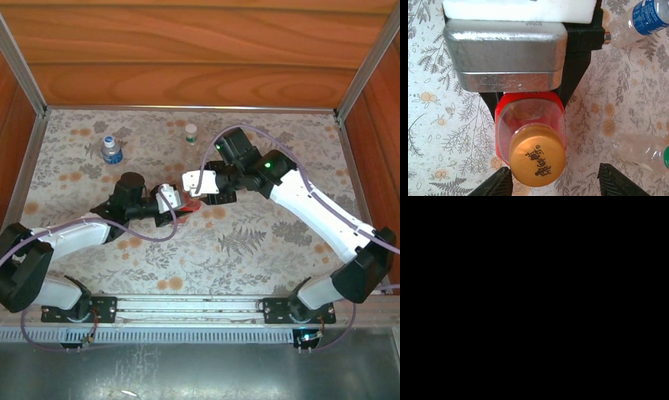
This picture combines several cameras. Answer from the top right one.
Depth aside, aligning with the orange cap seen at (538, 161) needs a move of 0.9 centimetres to the left and 0.9 centimetres up.
